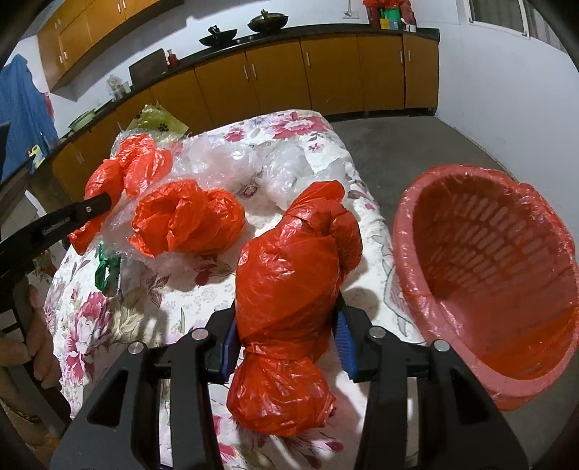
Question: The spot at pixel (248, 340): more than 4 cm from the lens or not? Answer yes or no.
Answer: Yes

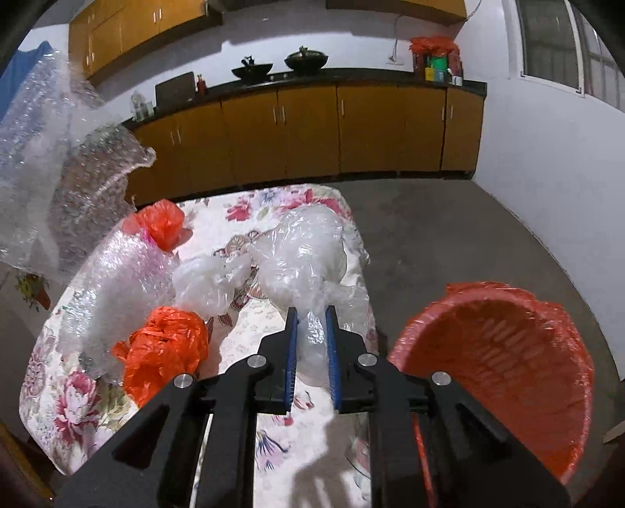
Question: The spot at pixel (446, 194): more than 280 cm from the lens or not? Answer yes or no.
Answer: No

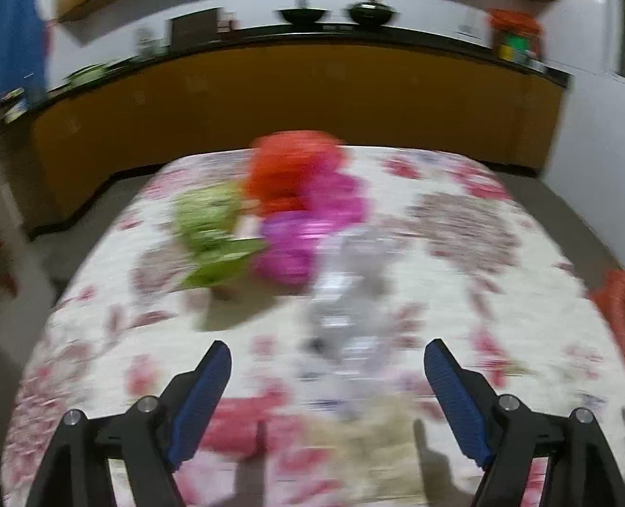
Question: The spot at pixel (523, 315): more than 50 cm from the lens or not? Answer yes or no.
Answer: No

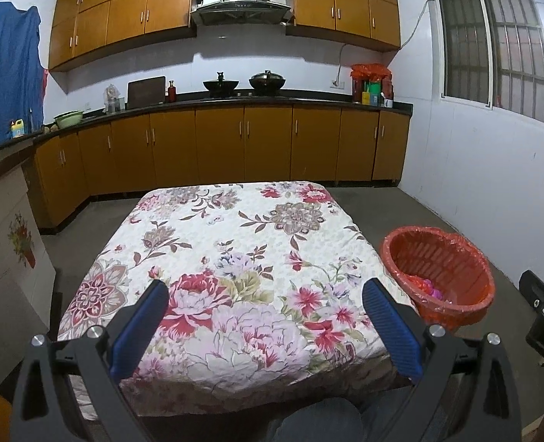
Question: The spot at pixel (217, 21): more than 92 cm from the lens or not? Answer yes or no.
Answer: Yes

